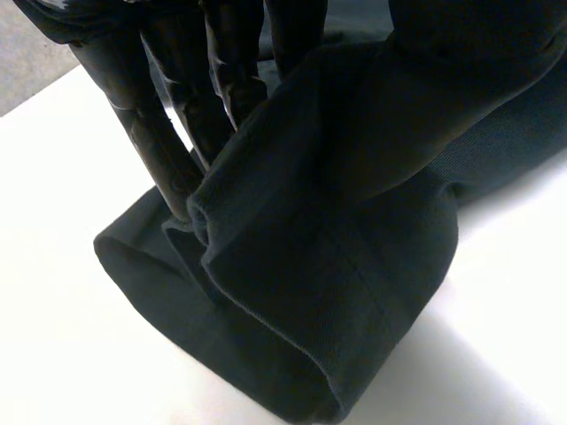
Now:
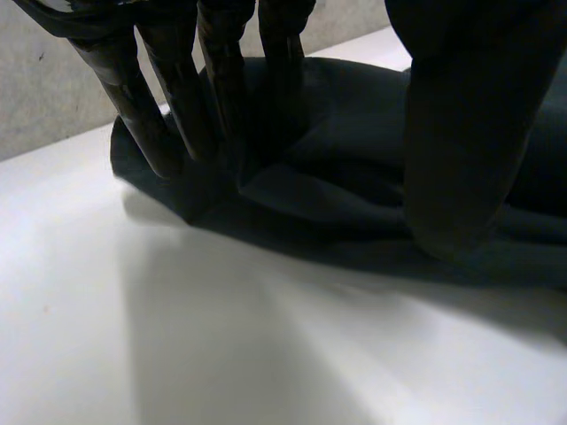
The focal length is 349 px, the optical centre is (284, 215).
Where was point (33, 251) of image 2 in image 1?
[34, 160]
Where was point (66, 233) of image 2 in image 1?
[49, 148]
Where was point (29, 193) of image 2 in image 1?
[20, 135]
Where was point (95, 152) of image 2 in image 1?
[55, 100]
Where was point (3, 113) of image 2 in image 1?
out of view
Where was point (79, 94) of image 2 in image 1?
[29, 58]
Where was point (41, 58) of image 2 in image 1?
out of view
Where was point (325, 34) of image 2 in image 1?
out of view
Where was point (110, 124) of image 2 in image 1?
[61, 77]
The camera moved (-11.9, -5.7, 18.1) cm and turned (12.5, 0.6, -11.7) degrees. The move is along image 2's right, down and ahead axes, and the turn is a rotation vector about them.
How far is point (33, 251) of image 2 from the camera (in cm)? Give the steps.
Same point in image 1: (34, 160)
Lens distortion: small
Corrected for the turn = (34, 160) rotated by (-12.5, -0.6, 11.7) degrees = (43, 187)
Disparity in y = 187 - 251 = -64 px
Pixels from centre = 187 - 215 = -28 px
Depth = (focal length * move down - pixels from centre * move ahead) / disparity = (349 * (-5.7) - (-28) * 18.1) / (-64) = (-1989.3 - (-506.8)) / (-64) = -1482.5 / (-64) = 23.2 cm
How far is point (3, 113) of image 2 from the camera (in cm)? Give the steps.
Same point in image 1: out of view, so can't triangulate
Estimated depth ≈ 42.8 cm
